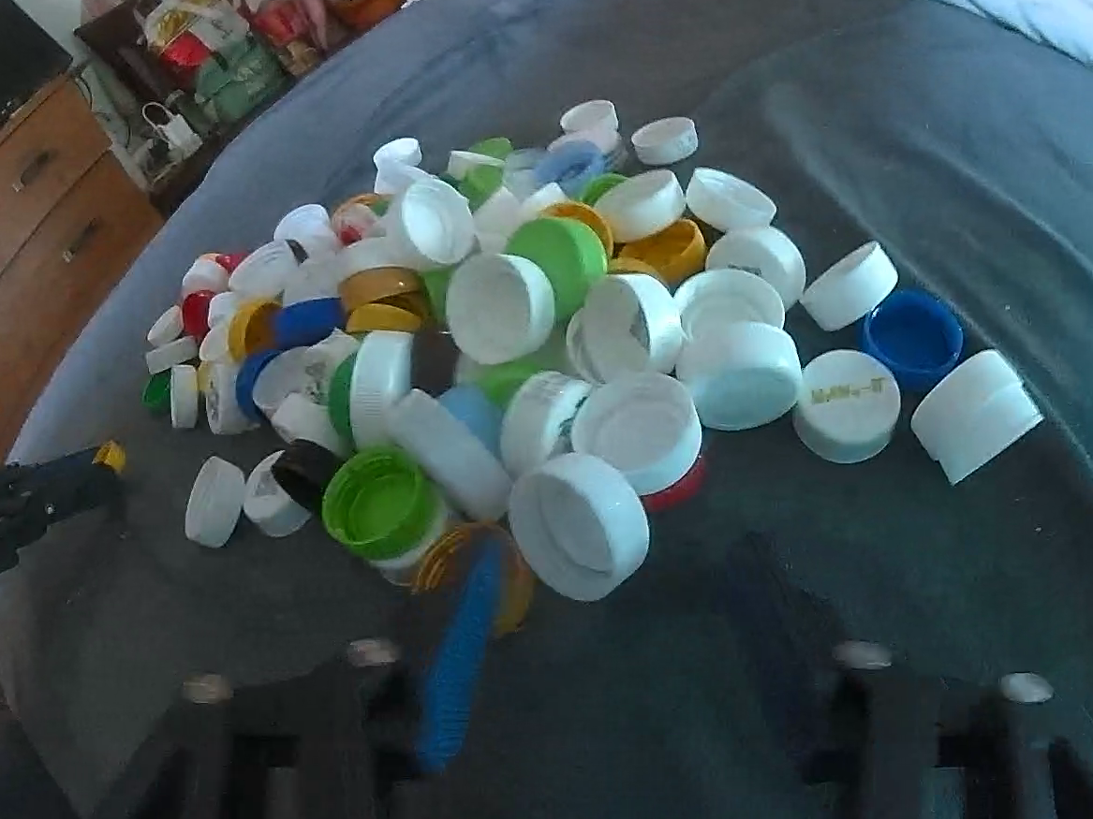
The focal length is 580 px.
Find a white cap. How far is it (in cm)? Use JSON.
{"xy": [581, 524], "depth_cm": 12.0}
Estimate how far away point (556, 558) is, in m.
0.12
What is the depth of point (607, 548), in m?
0.12
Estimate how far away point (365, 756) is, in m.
0.05
